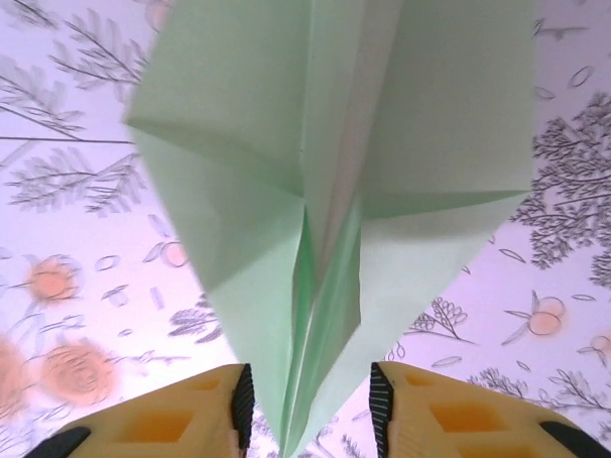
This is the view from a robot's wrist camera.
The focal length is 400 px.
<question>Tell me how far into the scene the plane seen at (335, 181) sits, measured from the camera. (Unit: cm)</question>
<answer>12.0</answer>
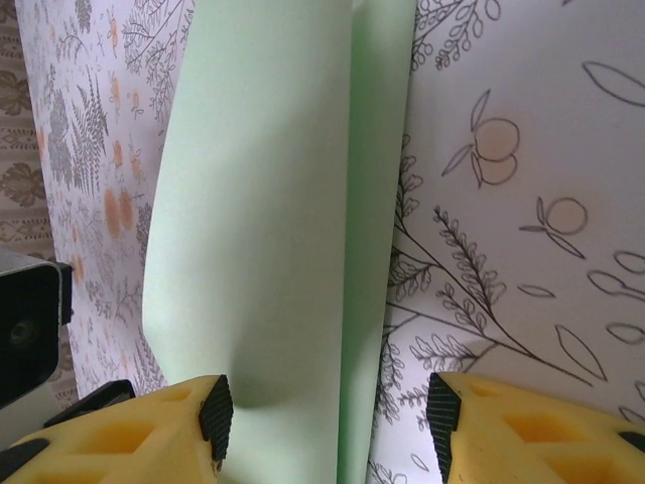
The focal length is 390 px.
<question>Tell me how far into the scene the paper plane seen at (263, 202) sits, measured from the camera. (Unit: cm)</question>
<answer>8.1</answer>
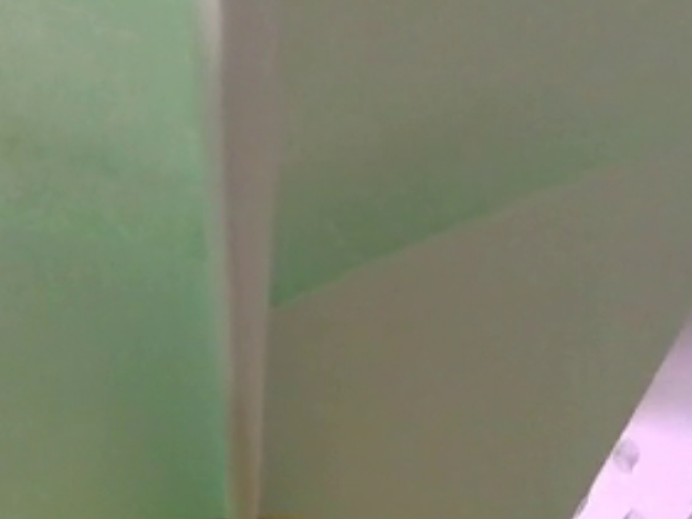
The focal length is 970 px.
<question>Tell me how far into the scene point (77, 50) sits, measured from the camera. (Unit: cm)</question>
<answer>7.1</answer>
